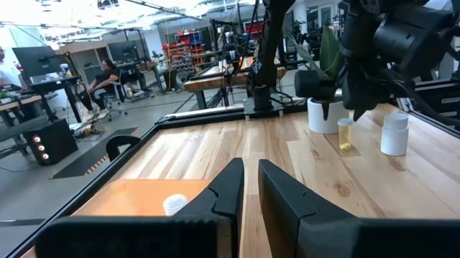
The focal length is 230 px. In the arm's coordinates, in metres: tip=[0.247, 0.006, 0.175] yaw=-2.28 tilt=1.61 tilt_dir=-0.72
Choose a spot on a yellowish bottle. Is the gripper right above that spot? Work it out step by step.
Yellowish bottle: pixel (346, 134)
Going straight down, the gripper lands: below the image
Error right in the image ≈ 0.198 m
Error up in the image ≈ 0.341 m
Image right, in the arm's axes = (cos(yaw), sin(yaw)) = (cos(-2.28), sin(-2.28)) = (-0.651, -0.759)
Image up, in the arm's axes = (-sin(yaw), cos(yaw)) = (0.759, -0.651)
Move = error right × image right + error up × image up = 0.198 × (-0.651, -0.759) + 0.341 × (0.759, -0.651) = (0.130, -0.372) m
Target = tip + move = (0.247, 0.006) + (0.130, -0.372) = (0.377, -0.366) m
Distance to move = √(0.130² + (-0.372)²) = 0.394 m
Lined up (within 0.02 m)? 0.394 ≥ 0.02, so no
